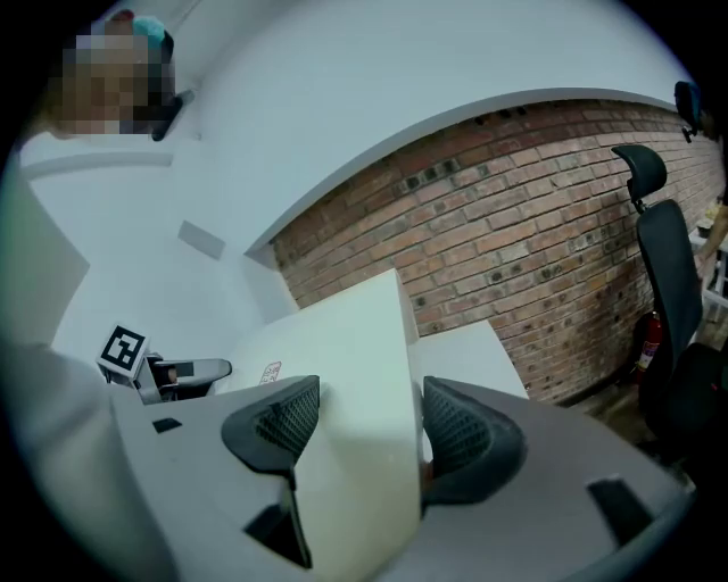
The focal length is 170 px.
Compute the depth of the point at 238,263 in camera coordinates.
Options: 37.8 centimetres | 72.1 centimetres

72.1 centimetres

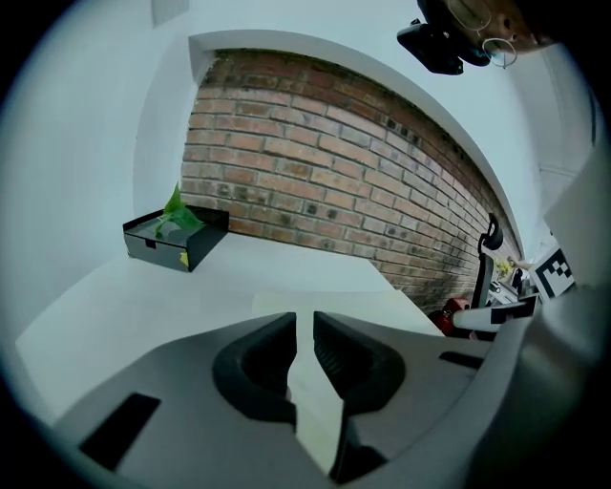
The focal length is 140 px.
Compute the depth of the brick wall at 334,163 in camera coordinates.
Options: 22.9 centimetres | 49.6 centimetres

49.6 centimetres

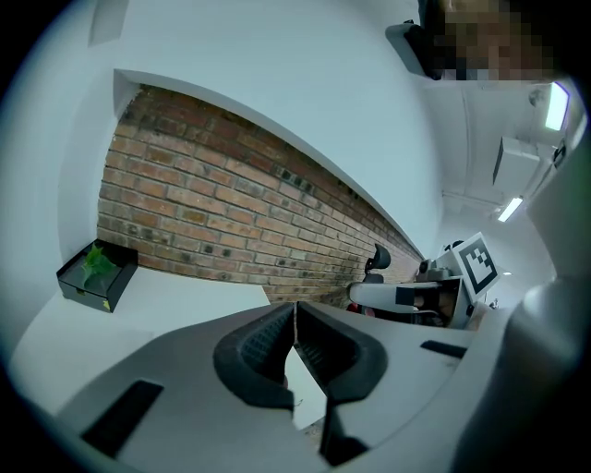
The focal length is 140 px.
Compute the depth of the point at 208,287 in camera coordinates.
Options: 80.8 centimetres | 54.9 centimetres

54.9 centimetres

